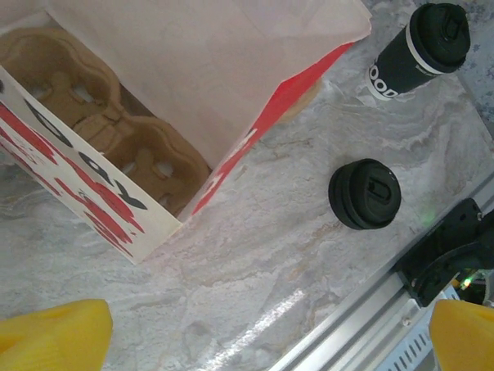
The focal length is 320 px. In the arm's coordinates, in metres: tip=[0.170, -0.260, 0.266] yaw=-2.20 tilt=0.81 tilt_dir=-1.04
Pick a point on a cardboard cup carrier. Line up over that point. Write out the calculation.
Cardboard cup carrier: at (83, 110)
Spot straight below the gripper: (172, 296)
Gap right in the image: about -0.099 m
Gap up in the image: about 0.167 m
Image right, in the arm's axes = (cos(yaw), sin(yaw)) = (cos(-2.20), sin(-2.20)) = (-0.589, -0.808)
Image up, in the arm's axes = (-sin(yaw), cos(yaw)) = (0.808, -0.589)
Move = gap right * image right + gap up * image up = -0.099 * (-0.589, -0.808) + 0.167 * (0.808, -0.589) = (0.193, -0.018) m
Target = tip + move = (0.170, -0.260) + (0.193, -0.018) = (0.363, -0.278) m
Length of the move = sqrt(0.193^2 + (-0.018)^2) = 0.194 m
Lined up before the move (within 0.02 m)? 0.194 >= 0.02, so no
